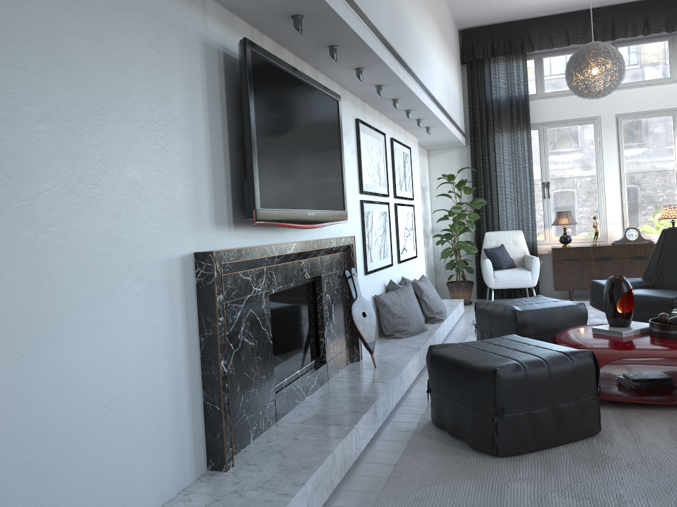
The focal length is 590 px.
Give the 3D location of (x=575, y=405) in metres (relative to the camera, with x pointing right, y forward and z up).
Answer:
(1.00, 2.48, -0.74)

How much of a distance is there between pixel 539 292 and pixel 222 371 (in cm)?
573

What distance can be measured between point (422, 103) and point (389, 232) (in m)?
1.04

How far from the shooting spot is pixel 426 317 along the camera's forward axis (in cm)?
480

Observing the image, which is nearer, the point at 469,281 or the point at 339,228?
the point at 339,228

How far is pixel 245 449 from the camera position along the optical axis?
222cm

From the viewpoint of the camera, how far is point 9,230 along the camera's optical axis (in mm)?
1332

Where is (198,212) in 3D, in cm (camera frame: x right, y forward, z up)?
(-50, 209, 6)

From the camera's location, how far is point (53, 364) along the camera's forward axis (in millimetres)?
1430

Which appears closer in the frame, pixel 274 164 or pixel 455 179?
pixel 274 164

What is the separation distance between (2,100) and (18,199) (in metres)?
0.23

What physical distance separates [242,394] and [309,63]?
72.7 inches

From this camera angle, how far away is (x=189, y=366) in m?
1.98

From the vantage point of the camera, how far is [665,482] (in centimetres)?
207

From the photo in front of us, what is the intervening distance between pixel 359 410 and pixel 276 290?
0.66 metres

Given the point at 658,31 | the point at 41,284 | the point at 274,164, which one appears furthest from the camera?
the point at 658,31

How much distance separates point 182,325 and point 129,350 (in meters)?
0.27

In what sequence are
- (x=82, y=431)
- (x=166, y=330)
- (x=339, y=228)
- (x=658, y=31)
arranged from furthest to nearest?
(x=658, y=31) → (x=339, y=228) → (x=166, y=330) → (x=82, y=431)

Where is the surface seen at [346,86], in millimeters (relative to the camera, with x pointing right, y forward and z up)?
(54, 3793, 933)

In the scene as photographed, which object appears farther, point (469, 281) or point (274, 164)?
point (469, 281)

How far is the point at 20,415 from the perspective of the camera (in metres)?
1.33

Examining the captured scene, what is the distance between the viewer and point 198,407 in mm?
2021

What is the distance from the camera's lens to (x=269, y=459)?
2.12m
